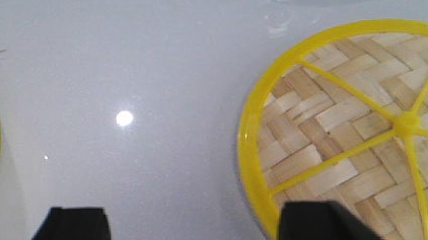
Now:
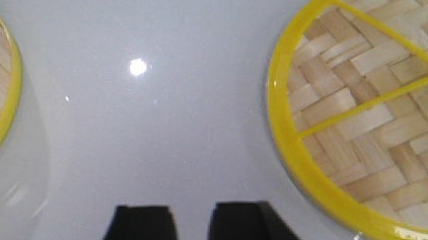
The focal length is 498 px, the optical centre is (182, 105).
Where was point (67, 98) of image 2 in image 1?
[45, 162]
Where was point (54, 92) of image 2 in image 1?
[31, 155]
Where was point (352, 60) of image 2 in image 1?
[316, 116]
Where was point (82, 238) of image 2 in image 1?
out of view
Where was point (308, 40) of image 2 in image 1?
[275, 97]
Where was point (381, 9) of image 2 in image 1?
[342, 67]
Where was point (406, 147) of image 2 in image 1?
[371, 201]
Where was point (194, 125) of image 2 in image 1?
[169, 183]
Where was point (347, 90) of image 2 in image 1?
[313, 146]
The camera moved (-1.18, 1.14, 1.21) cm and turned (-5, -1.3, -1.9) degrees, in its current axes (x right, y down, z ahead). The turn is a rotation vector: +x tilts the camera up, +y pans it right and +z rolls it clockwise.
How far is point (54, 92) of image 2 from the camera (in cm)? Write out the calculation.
Match in image 1: (31, 155)
Lens distortion: small
Without the rotation = (31, 155) rotated by (5, 1.3, 1.9) degrees = (43, 106)
Parallax in y = 106 − 92 = 14 px
Pixels from centre = 106 − 105 = 1 px
Depth = (focal length × move down − pixels from centre × move ahead) ÷ parallax = (498 × 1.14 − 1 × 1.21) ÷ 14 = (567.72 − 1.21) ÷ 14 = 566.51 ÷ 14 = 40.5 cm
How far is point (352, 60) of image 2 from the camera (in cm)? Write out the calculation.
Match in image 1: (316, 116)
Lens distortion: small
Without the rotation = (316, 116) rotated by (5, 1.3, 1.9) degrees = (329, 77)
Parallax in x = 329 − 352 = -23 px
Pixels from centre = 329 − 182 = 147 px
Depth = (focal length × move right − pixels from centre × move ahead) ÷ parallax = (498 × (-1.18) − 147 × 1.21) ÷ (-23) = (-587.64 − 177.87) ÷ (-23) = -765.51 ÷ (-23) = 33.3 cm
